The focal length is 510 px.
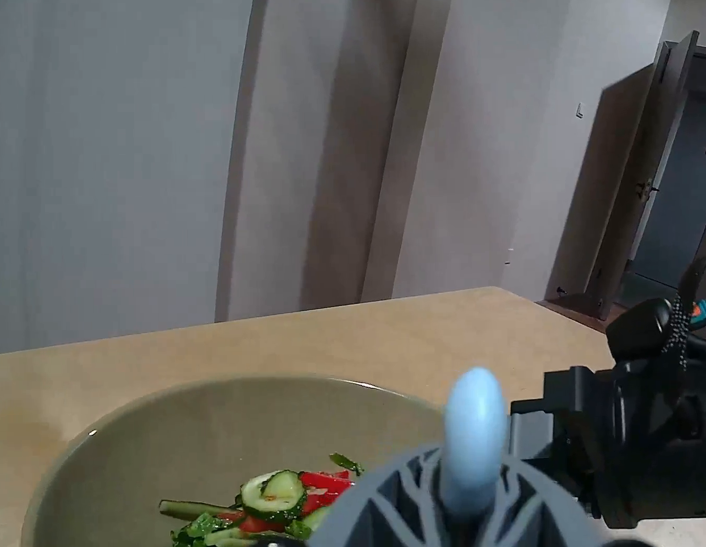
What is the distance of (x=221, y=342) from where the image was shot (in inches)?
21.45

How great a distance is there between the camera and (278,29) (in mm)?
1714

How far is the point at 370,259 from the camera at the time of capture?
7.476 ft

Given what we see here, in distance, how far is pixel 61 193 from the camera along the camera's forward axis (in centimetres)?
131.2

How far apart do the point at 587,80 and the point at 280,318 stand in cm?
325.2

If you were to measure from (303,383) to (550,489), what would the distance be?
9.04 inches

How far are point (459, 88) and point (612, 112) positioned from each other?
2.085 meters

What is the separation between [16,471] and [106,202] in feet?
3.886

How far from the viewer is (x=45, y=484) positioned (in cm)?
19.8

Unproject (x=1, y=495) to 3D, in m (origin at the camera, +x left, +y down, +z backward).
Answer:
(0.218, 0.131, -0.300)

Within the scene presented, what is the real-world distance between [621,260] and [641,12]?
74.18 inches

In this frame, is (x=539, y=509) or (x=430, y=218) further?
(x=430, y=218)

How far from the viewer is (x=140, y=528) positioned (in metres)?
0.236

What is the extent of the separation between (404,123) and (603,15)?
196.0cm

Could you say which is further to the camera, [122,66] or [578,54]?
[578,54]

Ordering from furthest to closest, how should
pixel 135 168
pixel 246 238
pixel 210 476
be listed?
pixel 246 238, pixel 135 168, pixel 210 476

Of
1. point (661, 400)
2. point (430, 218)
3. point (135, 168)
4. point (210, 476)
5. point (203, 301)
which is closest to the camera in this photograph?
point (661, 400)

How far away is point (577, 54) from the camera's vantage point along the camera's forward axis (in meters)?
2.969

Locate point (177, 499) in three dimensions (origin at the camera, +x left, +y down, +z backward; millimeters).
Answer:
(92, 114, -262)

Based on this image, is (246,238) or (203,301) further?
(246,238)

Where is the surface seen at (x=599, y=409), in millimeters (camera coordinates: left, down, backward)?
(-102, 57, -196)

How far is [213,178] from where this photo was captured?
1.545 meters

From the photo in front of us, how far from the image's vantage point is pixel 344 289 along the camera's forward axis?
7.452 ft
